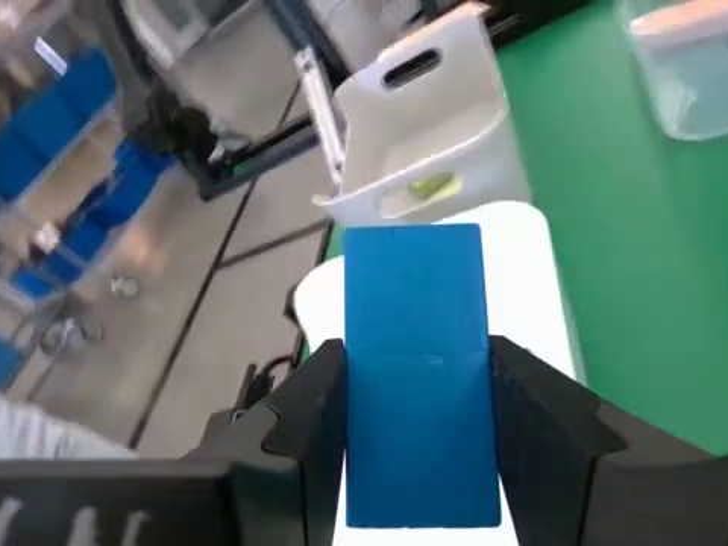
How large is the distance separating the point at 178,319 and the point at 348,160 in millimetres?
1704

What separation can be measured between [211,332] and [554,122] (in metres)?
1.567

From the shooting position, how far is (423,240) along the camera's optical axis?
0.320ft

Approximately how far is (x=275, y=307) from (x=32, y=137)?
1.524 meters

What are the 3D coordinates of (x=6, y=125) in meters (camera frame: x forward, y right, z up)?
(2.117, -1.570, 0.650)

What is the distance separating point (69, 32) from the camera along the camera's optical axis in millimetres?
2499

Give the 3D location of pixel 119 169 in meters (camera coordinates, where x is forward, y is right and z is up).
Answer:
(2.380, -1.202, 0.509)

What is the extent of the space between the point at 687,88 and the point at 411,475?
0.280 metres

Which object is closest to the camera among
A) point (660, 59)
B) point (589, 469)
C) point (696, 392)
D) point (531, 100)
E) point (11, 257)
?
point (589, 469)

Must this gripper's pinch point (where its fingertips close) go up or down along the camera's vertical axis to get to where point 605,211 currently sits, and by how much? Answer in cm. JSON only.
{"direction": "up", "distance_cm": 5.6}

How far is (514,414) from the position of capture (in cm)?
8.1

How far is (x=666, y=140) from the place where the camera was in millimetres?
303

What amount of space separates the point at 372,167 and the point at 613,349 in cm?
27.2

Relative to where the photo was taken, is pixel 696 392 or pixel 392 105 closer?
pixel 696 392

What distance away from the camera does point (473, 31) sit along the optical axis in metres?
0.387

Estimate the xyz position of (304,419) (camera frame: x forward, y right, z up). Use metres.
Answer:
(0.068, -0.008, -0.020)

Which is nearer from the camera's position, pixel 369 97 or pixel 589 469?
pixel 589 469

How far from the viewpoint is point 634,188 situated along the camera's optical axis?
0.294m

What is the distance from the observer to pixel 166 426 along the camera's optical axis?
153.5 centimetres

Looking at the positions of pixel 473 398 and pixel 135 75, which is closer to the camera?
pixel 473 398

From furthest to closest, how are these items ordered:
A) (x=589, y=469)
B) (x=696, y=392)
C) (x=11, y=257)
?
1. (x=11, y=257)
2. (x=696, y=392)
3. (x=589, y=469)

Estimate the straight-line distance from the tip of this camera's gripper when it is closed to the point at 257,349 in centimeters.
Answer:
147.4

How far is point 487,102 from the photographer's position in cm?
43.2

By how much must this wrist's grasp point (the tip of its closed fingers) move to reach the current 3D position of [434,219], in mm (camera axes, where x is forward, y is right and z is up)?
(202, 35, 53)

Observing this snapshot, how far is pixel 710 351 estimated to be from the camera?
0.704 ft

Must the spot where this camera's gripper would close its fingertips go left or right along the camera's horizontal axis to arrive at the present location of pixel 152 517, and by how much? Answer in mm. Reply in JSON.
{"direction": "left", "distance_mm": 25}

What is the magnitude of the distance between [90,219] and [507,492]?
8.361ft
